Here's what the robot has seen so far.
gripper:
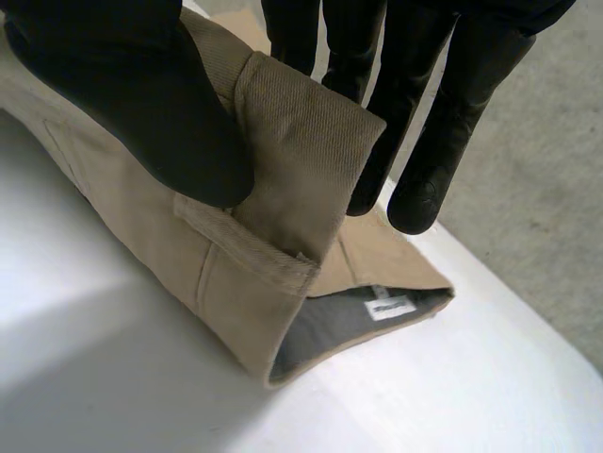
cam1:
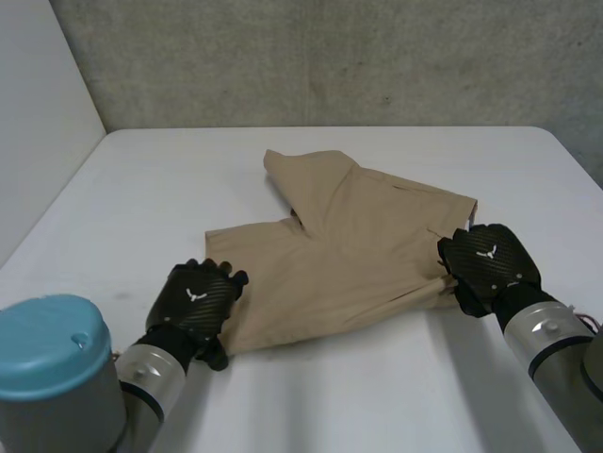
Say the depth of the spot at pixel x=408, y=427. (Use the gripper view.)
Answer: 0.23 m
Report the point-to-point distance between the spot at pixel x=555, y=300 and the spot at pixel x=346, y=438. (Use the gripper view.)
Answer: 0.59 m
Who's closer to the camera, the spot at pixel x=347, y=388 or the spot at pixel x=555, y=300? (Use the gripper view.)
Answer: the spot at pixel x=347, y=388
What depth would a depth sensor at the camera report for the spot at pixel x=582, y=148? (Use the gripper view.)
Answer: 0.57 m
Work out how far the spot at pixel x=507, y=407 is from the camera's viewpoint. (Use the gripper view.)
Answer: 0.32 m
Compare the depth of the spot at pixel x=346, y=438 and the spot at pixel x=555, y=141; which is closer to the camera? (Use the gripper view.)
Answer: the spot at pixel x=346, y=438
